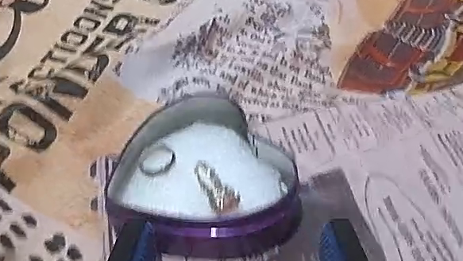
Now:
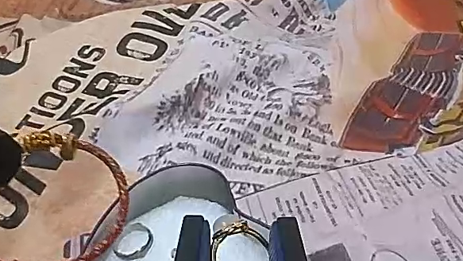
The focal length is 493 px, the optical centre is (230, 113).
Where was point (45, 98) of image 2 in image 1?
[67, 35]
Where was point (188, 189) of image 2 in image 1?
[205, 118]
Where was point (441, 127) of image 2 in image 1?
[429, 76]
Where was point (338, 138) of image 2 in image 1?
[336, 79]
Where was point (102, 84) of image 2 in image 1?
[122, 24]
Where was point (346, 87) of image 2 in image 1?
[344, 36]
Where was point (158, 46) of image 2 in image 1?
out of view
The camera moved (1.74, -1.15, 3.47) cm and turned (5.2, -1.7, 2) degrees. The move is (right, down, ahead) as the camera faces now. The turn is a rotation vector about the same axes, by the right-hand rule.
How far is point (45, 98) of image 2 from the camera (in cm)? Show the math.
In image 1: (67, 35)
Lens distortion: too large to triangulate
Estimated depth: about 34.9 cm
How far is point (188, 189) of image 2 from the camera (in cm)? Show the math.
In image 1: (205, 118)
Lens distortion: small
Corrected for the turn = (205, 118) rotated by (-5.2, 1.7, -2) degrees = (221, 163)
Disparity in x = 221 - 188 = 33 px
Pixels from centre = 221 - 230 = -9 px
Depth = (focal length * move right - pixels from centre * move ahead) / disparity = (493 * 1.74 - (-9) * 3.47) / 33 = (857.82 - (-31.23)) / 33 = 889.05 / 33 = 26.9 cm
